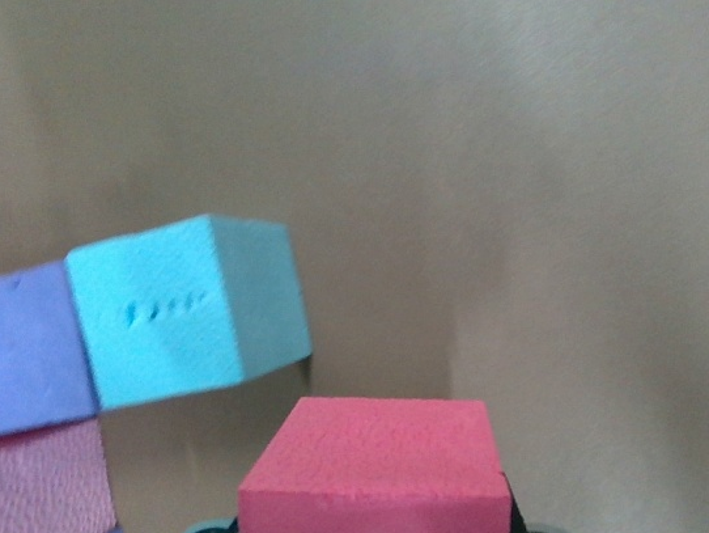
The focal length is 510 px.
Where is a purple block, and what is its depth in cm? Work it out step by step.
Location: (35, 347)
Edges: (18, 273), (49, 424)
Size in pixels = √((49 - 18)² + (424 - 273)²) = 154 px
True size ≈ 5.8 cm
Distance from the camera = focal length · true size / size in pixels = 510 · 5.8 / 154 = 19.2 cm
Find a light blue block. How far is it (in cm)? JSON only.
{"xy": [187, 307], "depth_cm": 17.4}
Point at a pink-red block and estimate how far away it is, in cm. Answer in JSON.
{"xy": [370, 476], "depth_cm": 11.3}
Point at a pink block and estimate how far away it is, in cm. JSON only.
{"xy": [49, 504], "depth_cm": 22.5}
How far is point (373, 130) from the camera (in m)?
0.216
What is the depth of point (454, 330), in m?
0.218
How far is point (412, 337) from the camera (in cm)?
22.2
